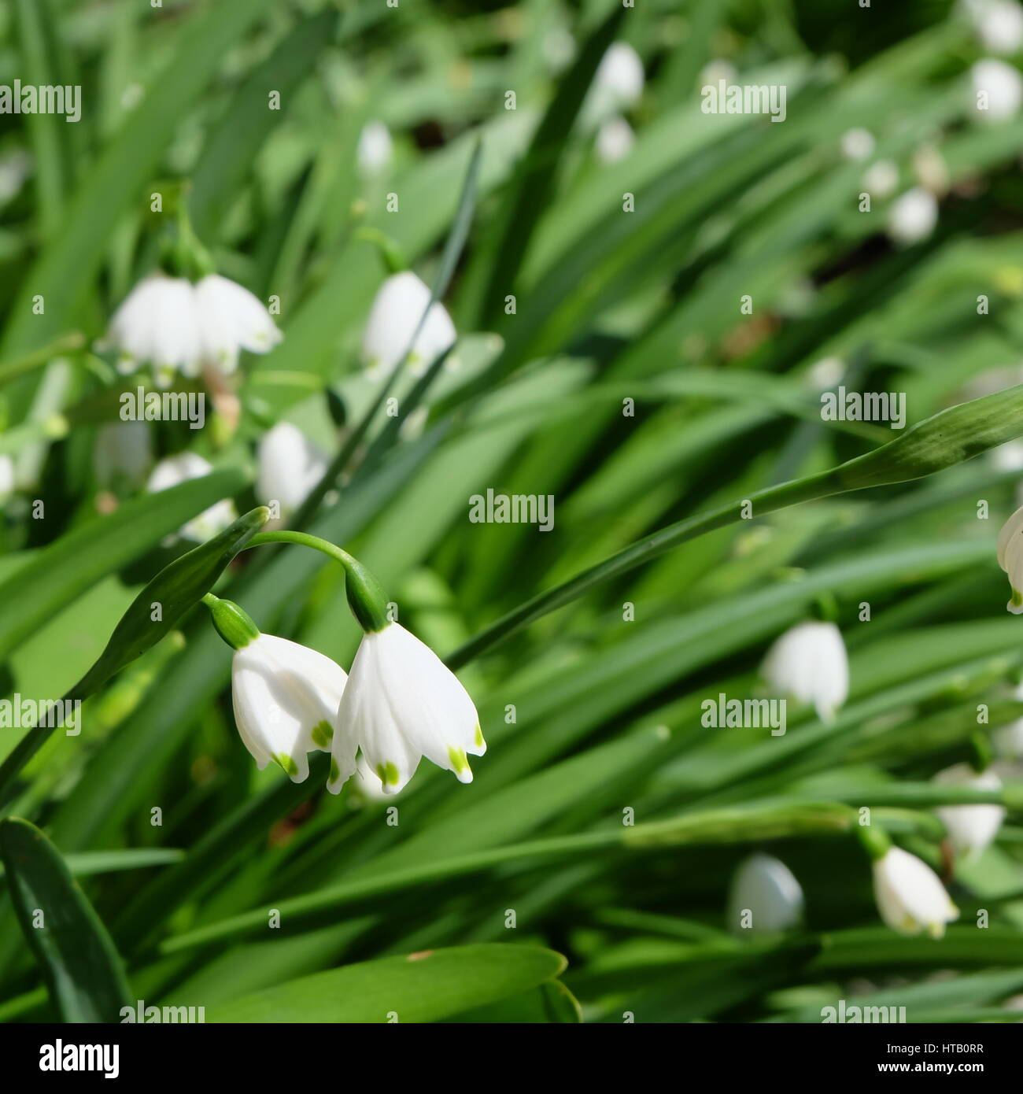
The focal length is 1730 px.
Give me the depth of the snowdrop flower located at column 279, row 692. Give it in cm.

22.1 cm.

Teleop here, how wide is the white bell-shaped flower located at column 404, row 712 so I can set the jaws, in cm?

2.1 cm.

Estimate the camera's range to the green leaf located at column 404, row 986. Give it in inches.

10.0 in.

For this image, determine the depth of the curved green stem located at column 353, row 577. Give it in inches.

8.2 in.

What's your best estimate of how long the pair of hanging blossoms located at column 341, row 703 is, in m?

0.040 m.

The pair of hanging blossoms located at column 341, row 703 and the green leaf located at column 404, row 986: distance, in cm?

6.0 cm.

